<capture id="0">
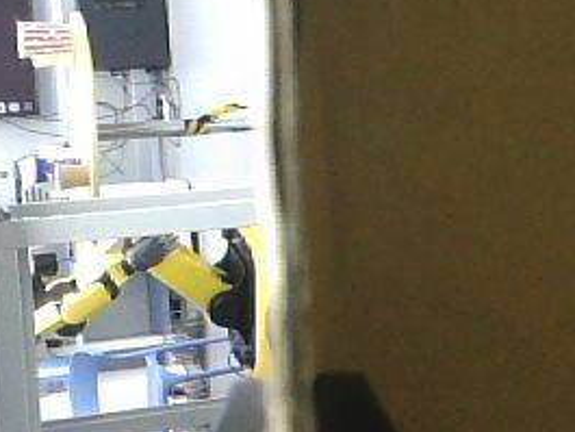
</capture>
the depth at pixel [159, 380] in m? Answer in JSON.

{"estimate_m": 5.42}

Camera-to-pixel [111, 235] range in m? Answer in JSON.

{"estimate_m": 1.92}

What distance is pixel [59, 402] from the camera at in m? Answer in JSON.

{"estimate_m": 5.60}

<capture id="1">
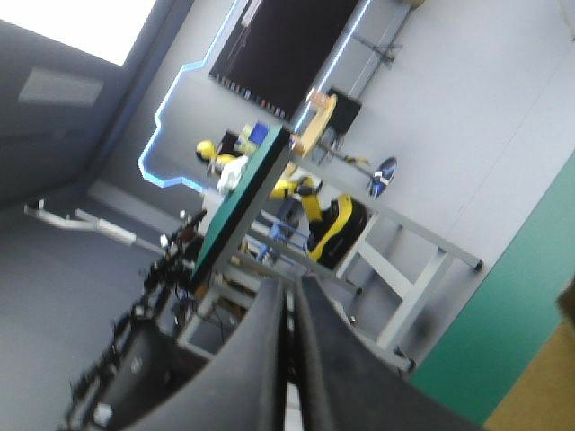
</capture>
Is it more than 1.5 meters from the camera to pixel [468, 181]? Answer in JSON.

{"estimate": true}

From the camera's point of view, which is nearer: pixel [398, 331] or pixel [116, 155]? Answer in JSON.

{"estimate": "pixel [398, 331]"}

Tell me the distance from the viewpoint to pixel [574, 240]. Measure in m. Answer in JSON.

{"estimate_m": 0.51}

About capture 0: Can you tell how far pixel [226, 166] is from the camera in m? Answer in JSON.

{"estimate_m": 5.24}

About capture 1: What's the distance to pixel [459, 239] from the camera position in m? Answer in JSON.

{"estimate_m": 2.40}

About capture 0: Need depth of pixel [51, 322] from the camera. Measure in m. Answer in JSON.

{"estimate_m": 4.24}

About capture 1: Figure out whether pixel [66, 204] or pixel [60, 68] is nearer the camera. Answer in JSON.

{"estimate": "pixel [60, 68]"}

